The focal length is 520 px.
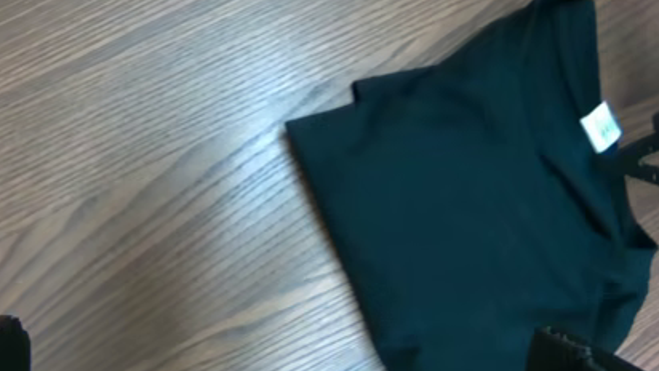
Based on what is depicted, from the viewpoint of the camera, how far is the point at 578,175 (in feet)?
1.182

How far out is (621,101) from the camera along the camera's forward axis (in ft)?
1.406

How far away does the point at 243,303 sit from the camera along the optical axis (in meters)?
0.368

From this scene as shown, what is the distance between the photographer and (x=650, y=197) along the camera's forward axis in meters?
0.433

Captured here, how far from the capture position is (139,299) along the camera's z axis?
353 mm

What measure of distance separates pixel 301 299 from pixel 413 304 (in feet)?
0.261

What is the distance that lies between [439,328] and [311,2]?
0.246m

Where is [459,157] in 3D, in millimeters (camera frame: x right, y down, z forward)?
(84, -19, 350)

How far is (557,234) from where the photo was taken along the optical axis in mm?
364

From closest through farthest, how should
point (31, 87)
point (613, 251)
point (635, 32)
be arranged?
1. point (31, 87)
2. point (613, 251)
3. point (635, 32)

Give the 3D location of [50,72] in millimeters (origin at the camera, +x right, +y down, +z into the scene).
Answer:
(-194, -78, 341)

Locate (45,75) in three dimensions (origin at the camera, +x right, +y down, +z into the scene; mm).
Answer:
(-197, -76, 340)

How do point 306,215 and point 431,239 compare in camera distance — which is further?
point 306,215

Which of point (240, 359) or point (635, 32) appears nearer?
point (240, 359)

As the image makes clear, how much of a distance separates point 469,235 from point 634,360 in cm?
19.3

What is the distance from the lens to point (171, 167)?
0.358m

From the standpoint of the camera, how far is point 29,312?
1.110 ft

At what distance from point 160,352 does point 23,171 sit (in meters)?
0.157

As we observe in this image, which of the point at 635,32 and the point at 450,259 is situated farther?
the point at 635,32

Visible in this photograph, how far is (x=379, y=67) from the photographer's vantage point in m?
0.389

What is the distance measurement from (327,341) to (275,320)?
4.0 cm

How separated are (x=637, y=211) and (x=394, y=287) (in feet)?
0.723

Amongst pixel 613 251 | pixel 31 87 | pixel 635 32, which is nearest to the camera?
pixel 31 87
